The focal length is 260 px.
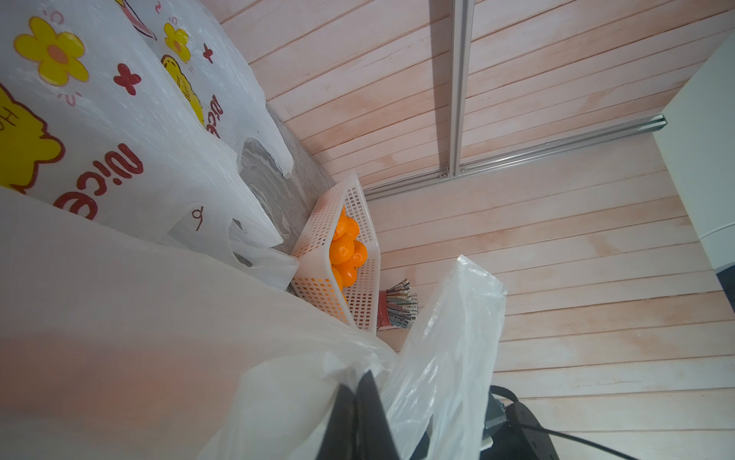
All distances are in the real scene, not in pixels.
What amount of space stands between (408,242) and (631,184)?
64.4cm

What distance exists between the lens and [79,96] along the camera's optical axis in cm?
17.1

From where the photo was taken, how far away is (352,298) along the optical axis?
0.609 metres

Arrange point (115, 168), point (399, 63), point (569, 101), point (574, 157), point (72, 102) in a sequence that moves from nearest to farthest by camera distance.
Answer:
point (72, 102) < point (115, 168) < point (399, 63) < point (569, 101) < point (574, 157)

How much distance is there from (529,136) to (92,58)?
36.09 inches

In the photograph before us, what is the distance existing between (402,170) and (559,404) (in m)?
0.739

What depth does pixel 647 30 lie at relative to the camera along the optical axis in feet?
1.683

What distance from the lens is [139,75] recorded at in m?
0.198

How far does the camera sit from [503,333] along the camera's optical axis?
0.735 meters

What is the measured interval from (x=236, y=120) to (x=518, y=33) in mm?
533

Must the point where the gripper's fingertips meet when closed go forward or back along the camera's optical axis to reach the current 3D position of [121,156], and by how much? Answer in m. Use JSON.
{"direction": "forward", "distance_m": 0.099}

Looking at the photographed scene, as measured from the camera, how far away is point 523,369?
70.4 cm

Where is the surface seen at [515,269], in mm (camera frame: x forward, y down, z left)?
(763, 95, -459)

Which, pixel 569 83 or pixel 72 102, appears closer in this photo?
pixel 72 102

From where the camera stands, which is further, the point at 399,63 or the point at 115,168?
the point at 399,63

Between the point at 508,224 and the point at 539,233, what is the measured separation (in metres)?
0.084

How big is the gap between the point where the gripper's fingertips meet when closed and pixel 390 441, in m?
0.033

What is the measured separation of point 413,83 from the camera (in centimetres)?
55.7

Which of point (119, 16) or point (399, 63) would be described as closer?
point (119, 16)

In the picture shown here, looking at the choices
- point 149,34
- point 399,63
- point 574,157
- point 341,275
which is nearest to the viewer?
point 149,34

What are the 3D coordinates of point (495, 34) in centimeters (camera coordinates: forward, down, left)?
(48.4, -35.3, -25.3)

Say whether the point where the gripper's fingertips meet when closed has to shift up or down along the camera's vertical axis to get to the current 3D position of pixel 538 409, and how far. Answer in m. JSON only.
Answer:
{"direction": "down", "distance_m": 0.378}

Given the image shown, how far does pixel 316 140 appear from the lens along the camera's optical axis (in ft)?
2.179

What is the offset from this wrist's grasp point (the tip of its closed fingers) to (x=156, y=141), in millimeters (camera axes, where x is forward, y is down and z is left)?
(118, -123, 170)

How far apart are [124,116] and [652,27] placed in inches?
34.39

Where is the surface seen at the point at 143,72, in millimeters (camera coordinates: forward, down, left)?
(199, -118, 168)

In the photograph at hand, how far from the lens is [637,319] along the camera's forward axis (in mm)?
661
